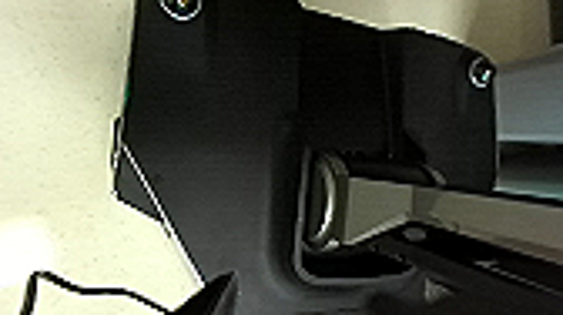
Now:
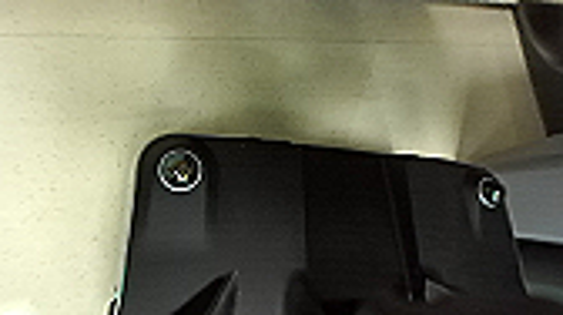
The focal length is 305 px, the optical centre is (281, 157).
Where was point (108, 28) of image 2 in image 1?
out of view
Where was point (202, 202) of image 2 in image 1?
[202, 33]
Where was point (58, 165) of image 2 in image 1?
[56, 22]
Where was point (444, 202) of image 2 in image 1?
[435, 75]
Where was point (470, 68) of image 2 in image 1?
out of view
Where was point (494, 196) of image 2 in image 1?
[484, 75]
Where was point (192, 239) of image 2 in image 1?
[191, 67]
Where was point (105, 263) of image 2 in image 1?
[108, 122]
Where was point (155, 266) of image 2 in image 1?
[156, 85]
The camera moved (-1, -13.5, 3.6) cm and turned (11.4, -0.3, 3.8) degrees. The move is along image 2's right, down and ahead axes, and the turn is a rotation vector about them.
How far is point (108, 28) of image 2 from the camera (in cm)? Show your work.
In image 1: out of view, so can't triangulate
Depth by eye ≈ 70.4 cm
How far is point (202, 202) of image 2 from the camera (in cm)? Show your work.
In image 1: (202, 33)
Lens distortion: small
Without the rotation = (202, 33) rotated by (-11.4, 0.3, -3.8) degrees = (202, 104)
Disparity in y = 104 - 202 = -98 px
Pixels from centre = 104 - 157 = -53 px
Depth = (focal length * move down - pixels from centre * move ahead) / disparity = (305 * (-13.5) - (-53) * 3.6) / (-98) = (-4117.5 - (-190.8)) / (-98) = -3926.7 / (-98) = 40.1 cm
